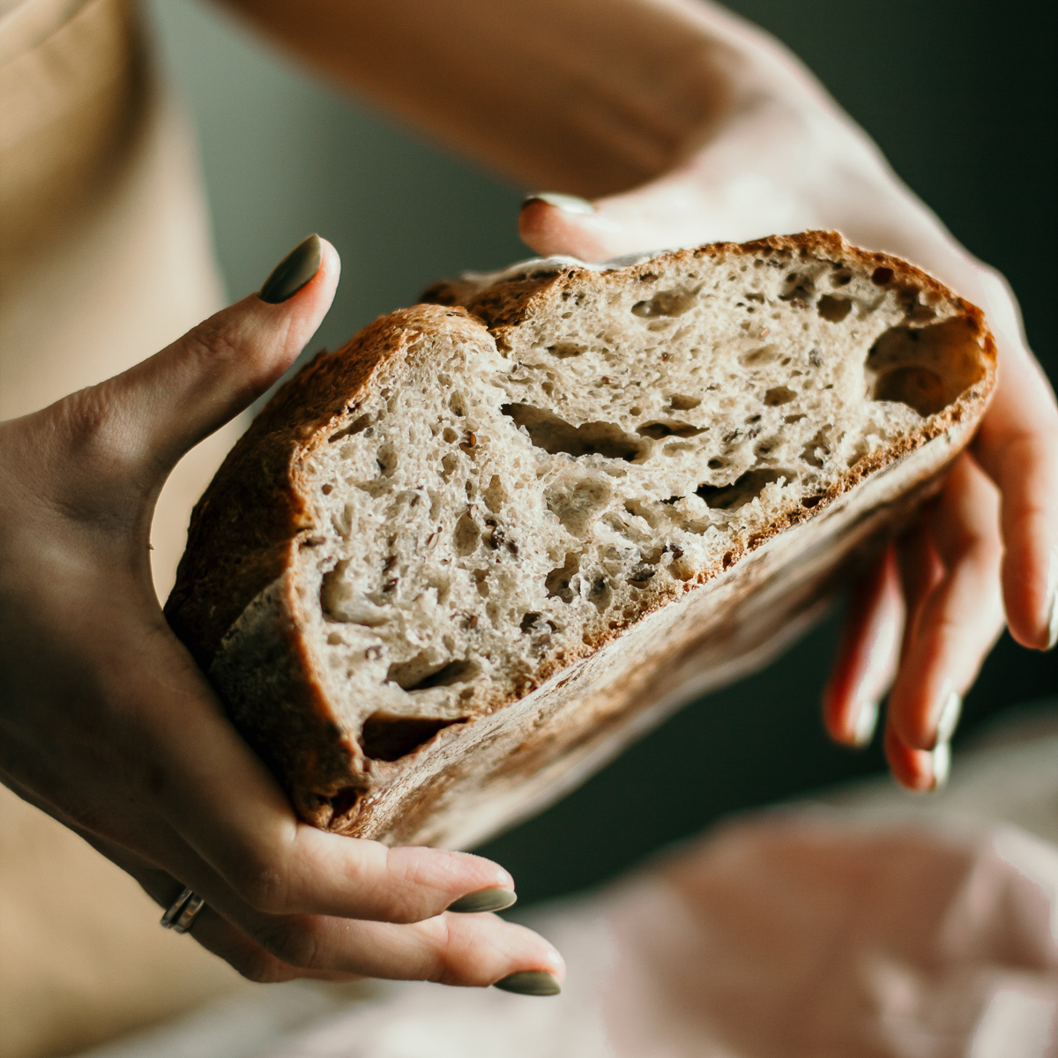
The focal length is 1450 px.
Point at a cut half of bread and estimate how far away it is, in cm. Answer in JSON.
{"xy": [560, 517], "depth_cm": 29.9}
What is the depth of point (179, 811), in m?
0.28
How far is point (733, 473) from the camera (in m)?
0.31
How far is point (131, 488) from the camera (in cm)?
28.3
